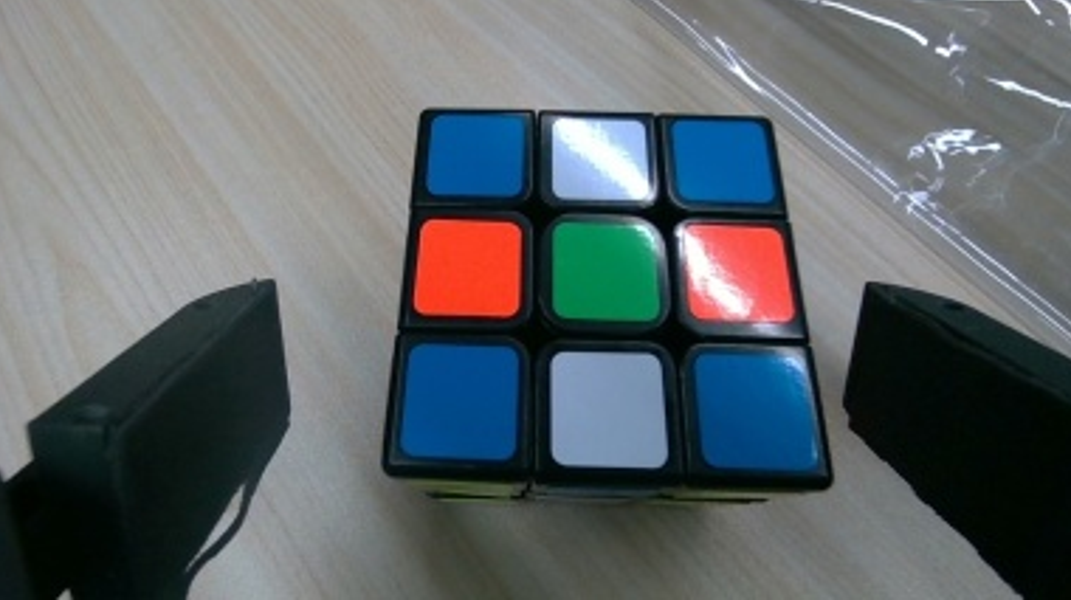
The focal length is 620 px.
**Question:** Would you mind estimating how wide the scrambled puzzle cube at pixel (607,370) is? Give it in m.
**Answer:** I'd put it at 0.054 m.

